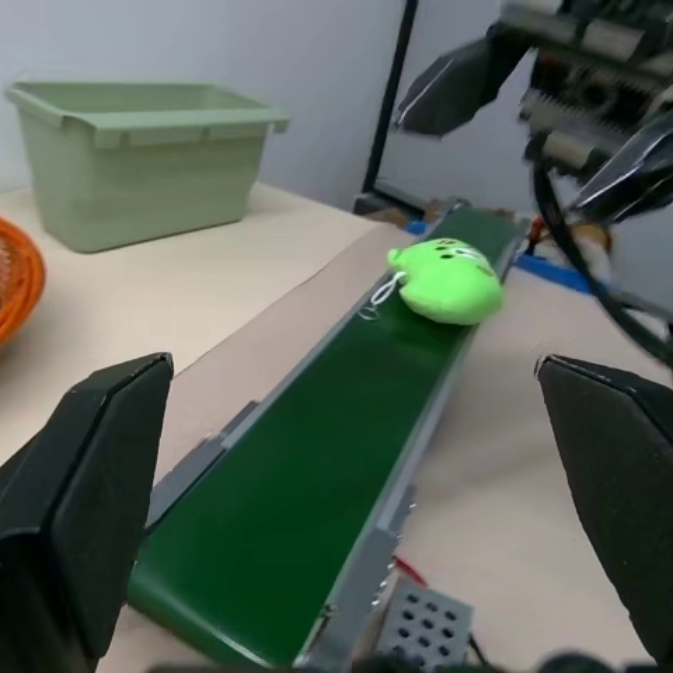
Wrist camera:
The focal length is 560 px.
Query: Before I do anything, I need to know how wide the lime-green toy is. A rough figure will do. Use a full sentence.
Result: The real-world width of the lime-green toy is close to 69 mm.
